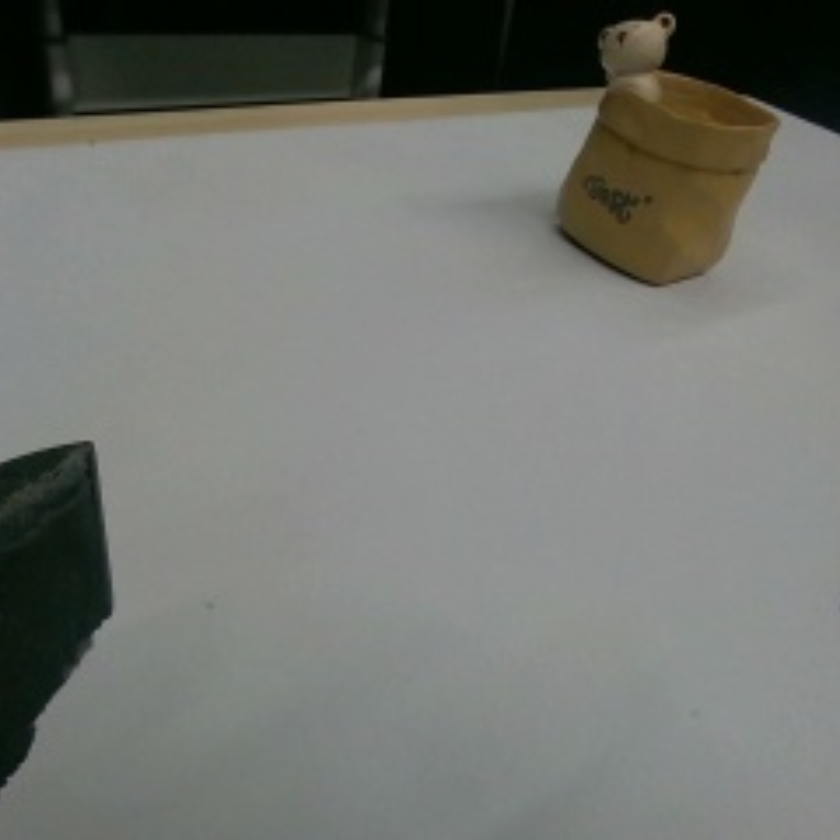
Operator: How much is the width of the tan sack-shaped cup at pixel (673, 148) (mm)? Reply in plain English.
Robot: Somewhere near 73 mm.
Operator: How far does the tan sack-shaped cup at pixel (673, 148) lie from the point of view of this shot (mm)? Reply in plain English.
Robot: Approximately 322 mm.
